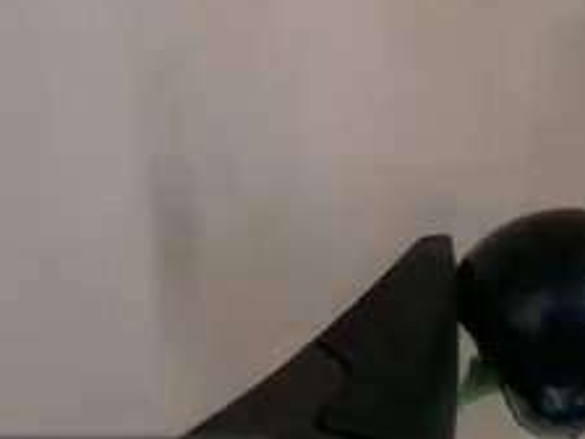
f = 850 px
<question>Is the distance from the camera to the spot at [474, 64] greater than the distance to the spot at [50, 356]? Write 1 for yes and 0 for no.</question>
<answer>0</answer>
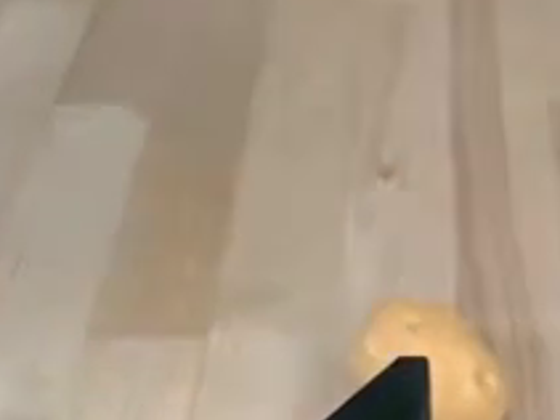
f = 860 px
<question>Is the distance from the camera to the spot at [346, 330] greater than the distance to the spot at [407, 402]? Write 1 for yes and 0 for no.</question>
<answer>1</answer>
